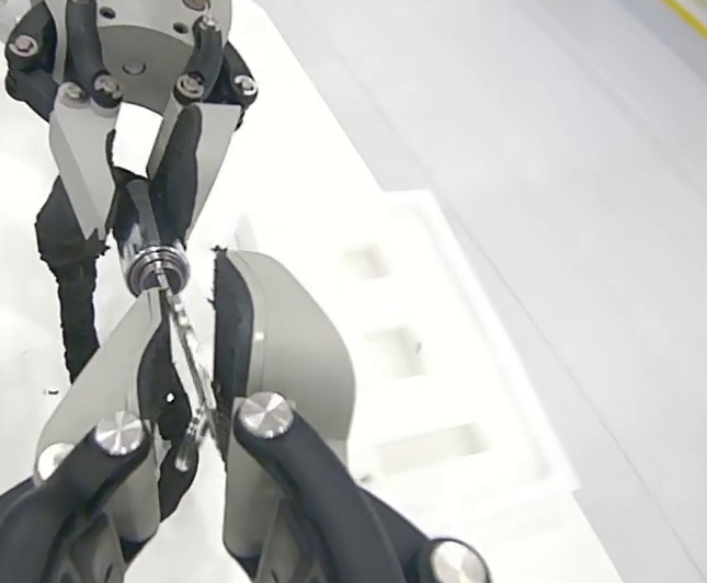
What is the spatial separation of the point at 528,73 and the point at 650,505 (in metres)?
1.39

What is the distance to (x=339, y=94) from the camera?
1.58m

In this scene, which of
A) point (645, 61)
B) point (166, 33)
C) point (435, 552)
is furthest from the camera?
point (645, 61)

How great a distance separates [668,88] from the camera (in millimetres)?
2210

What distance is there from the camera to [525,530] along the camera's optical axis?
0.48 meters

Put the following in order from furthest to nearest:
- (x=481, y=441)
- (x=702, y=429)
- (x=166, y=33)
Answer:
(x=702, y=429)
(x=481, y=441)
(x=166, y=33)

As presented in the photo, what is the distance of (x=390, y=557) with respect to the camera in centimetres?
7.0

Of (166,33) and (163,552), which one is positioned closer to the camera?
(166,33)

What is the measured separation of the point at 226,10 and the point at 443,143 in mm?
1496

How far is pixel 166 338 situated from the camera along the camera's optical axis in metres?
0.11

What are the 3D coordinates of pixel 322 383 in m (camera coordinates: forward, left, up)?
(0.096, 0.006, -0.017)

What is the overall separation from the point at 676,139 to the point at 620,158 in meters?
0.32

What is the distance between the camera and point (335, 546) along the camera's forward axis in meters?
0.07

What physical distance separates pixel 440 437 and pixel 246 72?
1.166 ft

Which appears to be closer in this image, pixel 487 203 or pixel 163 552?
pixel 163 552

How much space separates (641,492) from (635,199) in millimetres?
906

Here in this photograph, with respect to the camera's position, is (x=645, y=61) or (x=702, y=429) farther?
(x=645, y=61)

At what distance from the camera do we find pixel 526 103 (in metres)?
1.86

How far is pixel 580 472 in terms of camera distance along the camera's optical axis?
1261 mm

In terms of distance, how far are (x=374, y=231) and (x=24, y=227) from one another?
0.34 metres

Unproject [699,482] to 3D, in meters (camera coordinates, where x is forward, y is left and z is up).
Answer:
(1.369, -0.785, -0.439)

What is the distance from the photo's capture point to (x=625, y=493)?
127.9cm

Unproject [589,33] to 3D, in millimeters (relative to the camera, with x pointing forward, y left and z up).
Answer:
(2231, -897, 1002)
